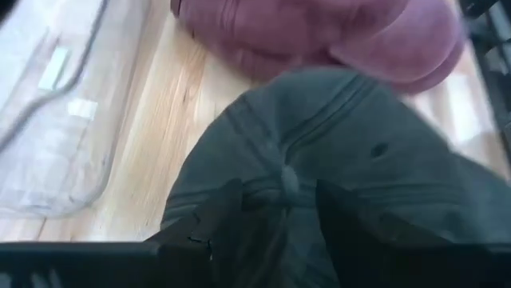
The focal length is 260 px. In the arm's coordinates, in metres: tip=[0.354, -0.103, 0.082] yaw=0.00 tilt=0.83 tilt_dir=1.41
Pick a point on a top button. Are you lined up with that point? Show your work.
Top button: pixel (289, 180)
Going straight down, the gripper lands at: (279, 193)
Error right in the picture: about 0.005 m
Error up in the picture: about 0.007 m
Picture right, in the arm's axes = (cos(yaw), sin(yaw)) = (cos(0.00), sin(0.00)) = (1.000, 0.000)
Picture up, in the arm's axes = (-sin(yaw), cos(yaw)) = (0.000, 1.000)
Move = error right * picture right + error up * picture up = 0.005 * (1.000, 0.000) + 0.007 * (0.000, 1.000) = (0.005, 0.007) m
Target = tip + move = (0.354, -0.103) + (0.005, 0.007) = (0.359, -0.096) m
Length of the move = sqrt(0.005^2 + 0.007^2) = 0.009 m
Lined up (within 0.02 m)? 0.009 < 0.02, so yes
